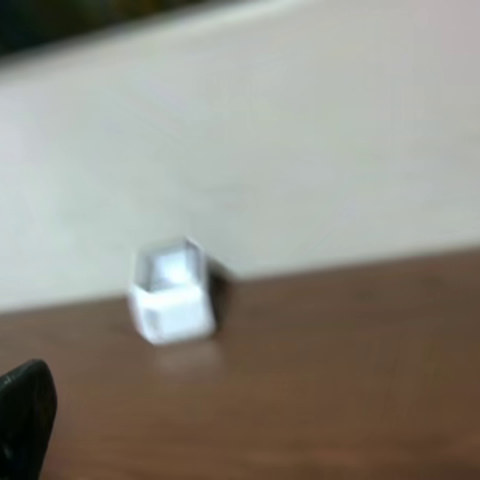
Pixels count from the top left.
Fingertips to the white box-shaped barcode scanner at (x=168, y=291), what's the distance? That's about 43.3 cm.
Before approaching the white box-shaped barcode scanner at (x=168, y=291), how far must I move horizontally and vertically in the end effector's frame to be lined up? Go 11.9 cm to the left and 19.8 cm down.
